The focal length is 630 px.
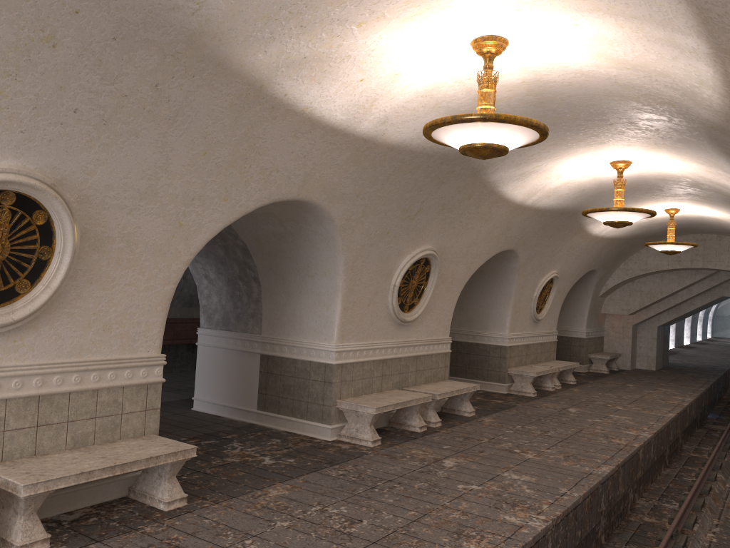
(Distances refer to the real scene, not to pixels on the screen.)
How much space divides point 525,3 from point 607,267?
1424cm

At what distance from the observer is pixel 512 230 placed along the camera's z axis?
36.2ft

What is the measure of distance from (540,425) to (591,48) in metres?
6.49

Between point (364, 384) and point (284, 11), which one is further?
point (364, 384)

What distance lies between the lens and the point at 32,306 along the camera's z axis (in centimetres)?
472

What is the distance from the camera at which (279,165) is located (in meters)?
6.07

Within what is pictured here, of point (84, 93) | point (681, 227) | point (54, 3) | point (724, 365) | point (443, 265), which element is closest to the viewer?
point (54, 3)

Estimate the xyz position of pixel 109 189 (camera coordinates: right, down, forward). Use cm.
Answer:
(-200, -66, 495)

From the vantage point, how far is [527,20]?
183 inches

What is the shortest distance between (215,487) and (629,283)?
16.0m

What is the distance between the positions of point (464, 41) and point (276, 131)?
70.9 inches

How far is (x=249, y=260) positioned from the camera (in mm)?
8712

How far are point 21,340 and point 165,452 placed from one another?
1432mm

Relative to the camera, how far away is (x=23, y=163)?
4358mm

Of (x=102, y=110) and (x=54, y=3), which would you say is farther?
(x=102, y=110)

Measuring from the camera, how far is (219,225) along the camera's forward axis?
19.7 ft

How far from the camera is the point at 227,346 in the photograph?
362 inches

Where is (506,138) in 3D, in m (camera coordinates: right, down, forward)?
(1.10, -1.05, 4.90)

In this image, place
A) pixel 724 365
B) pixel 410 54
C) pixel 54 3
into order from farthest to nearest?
1. pixel 724 365
2. pixel 410 54
3. pixel 54 3

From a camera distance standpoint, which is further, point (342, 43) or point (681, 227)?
point (681, 227)

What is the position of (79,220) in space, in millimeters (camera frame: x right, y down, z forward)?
(-2209, -416, 4891)

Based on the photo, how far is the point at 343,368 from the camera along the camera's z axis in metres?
8.26

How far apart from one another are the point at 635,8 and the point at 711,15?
0.64m
